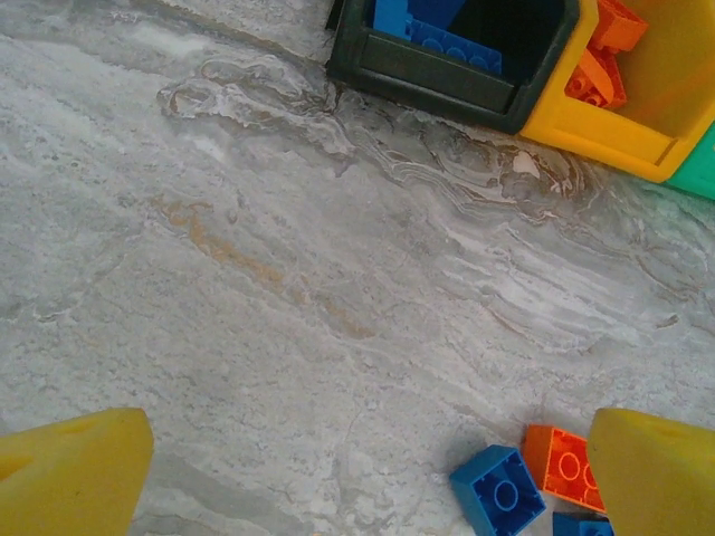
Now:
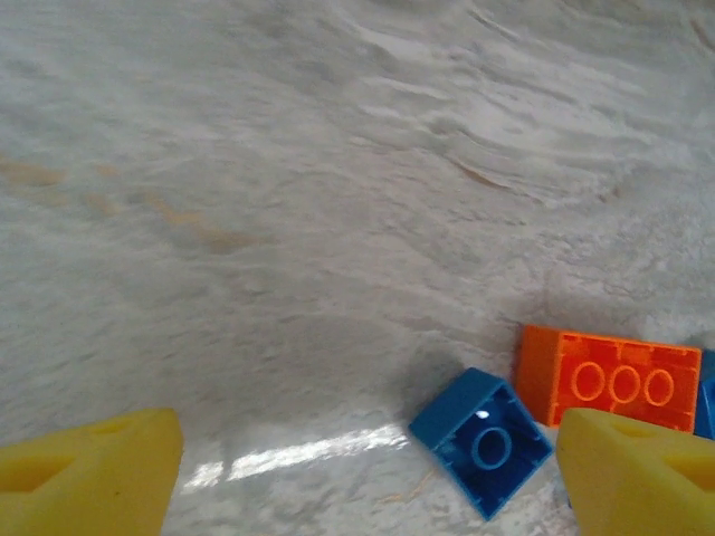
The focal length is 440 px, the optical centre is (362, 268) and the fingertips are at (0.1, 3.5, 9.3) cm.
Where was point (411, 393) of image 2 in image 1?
[452, 456]
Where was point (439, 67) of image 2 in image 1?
[488, 257]
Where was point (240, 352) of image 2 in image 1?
[355, 401]
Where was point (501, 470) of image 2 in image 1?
[510, 513]
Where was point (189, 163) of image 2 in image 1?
[348, 283]
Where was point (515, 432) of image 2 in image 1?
[520, 490]
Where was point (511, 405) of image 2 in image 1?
[520, 467]
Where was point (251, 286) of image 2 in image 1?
[368, 362]
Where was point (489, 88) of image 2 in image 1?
[515, 273]
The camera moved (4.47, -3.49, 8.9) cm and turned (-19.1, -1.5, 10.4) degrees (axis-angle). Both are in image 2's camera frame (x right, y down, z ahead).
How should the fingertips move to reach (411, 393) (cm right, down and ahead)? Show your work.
Same point in image 1: (452, 456)
Lens distortion: small
Corrected for the turn = (452, 456) rotated by (19.1, 1.5, -10.4) degrees = (475, 282)
Shift in y = 282 − 393 = -111 px
Pixels from centre = 282 − 268 = 14 px
Depth = (focal length × move down − pixels from centre × move ahead) / shift = (440 × (-3.49) − 14 × 8.9) / (-111) = (-1535.6 − 124.6) / (-111) = -1660.2 / (-111) = 15.0 cm
Right of the camera = (x − centre x) × depth / focal length = (411 − 362) × 15.0 / 440 = 1.7 cm
Down from the camera = (y − centre y) × depth / focal length = (393 − 268) × 15.0 / 440 = 4.3 cm
Offset = (right, down, depth) − fingertips = (1.7, 4.3, 15.0) − (0.1, 3.5, 9.3) = (1.6, 0.8, 5.7) cm
Is that point where the fingertips would close? no
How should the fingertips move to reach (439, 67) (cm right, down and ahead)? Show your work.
Same point in image 1: (488, 257)
Lens distortion: small
Corrected for the turn = (488, 257) rotated by (19.1, 1.5, -10.4) degrees = (492, 77)
Shift in x = 492 − 439 = 53 px
Pixels from centre = 492 − 362 = 130 px
Depth = (focal length × move right − pixels from centre × move ahead) / shift = (440 × 4.47 − 130 × 8.9) / 53 = (1966.8 − 1157) / 53 = 809.8 / 53 = 15.3 cm
Right of the camera = (x − centre x) × depth / focal length = (439 − 362) × 15.3 / 440 = 2.7 cm
Down from the camera = (y − centre y) × depth / focal length = (67 − 268) × 15.3 / 440 = -7.0 cm
Offset = (right, down, depth) − fingertips = (2.7, -7.0, 15.3) − (0.1, 3.5, 9.3) = (2.6, -10.5, 6.0) cm
Is that point where the fingertips would close? no
